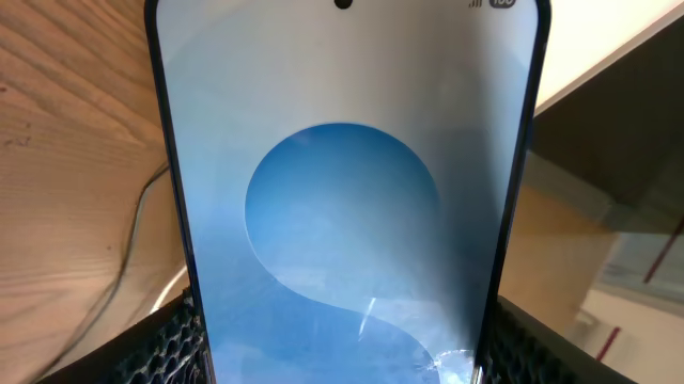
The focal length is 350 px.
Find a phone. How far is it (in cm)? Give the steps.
Pixel: (347, 106)
Endpoints: (174, 191), (516, 191)
Span in pixels = 516 − 174 = 342 px
Physical span ≈ 7.6 cm
Distance from the camera = focal length × physical span / span in pixels = 350 × 7.6 / 342 = 7.8 cm
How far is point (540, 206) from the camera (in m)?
0.876
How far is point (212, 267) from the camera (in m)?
0.086
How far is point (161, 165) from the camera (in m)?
0.388
